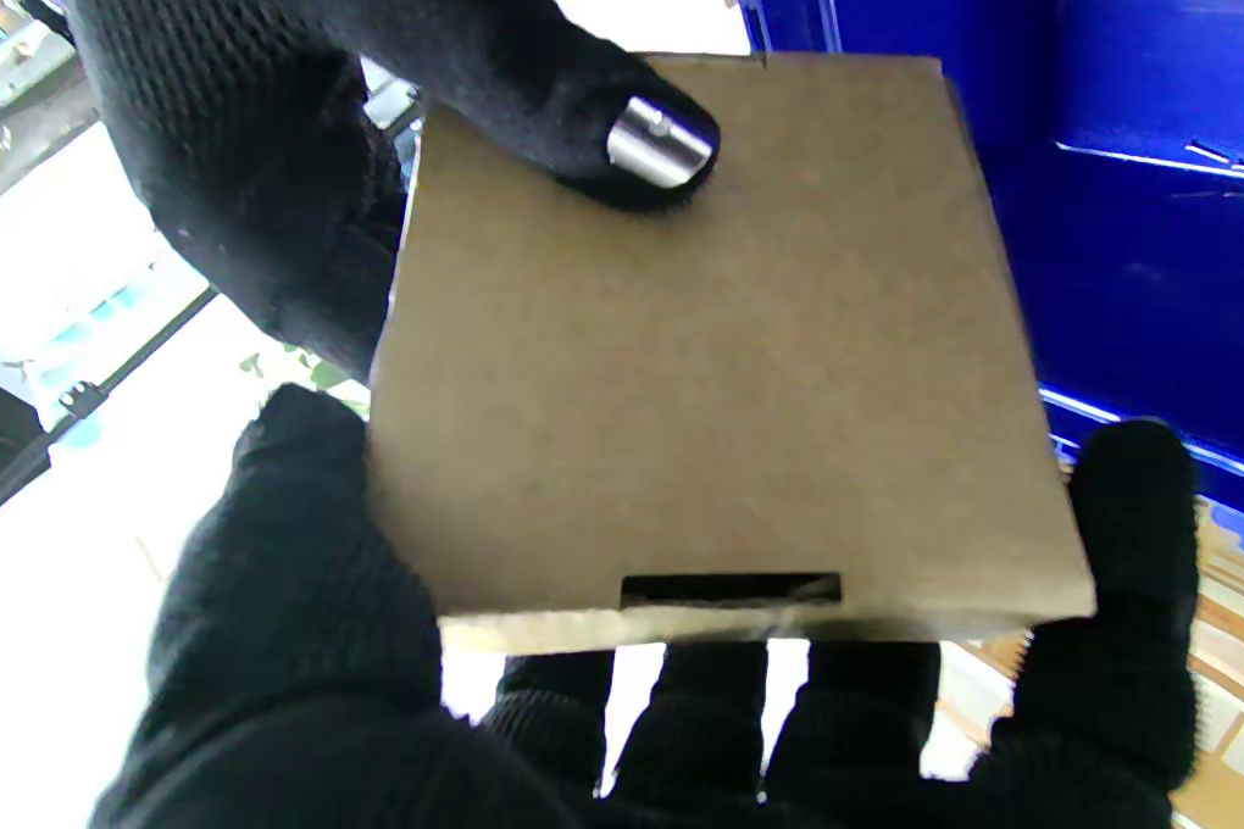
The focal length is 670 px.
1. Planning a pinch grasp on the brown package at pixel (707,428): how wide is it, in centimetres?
9.2 centimetres or so.
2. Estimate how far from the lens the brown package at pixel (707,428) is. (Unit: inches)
Estimated at 3.6 inches.
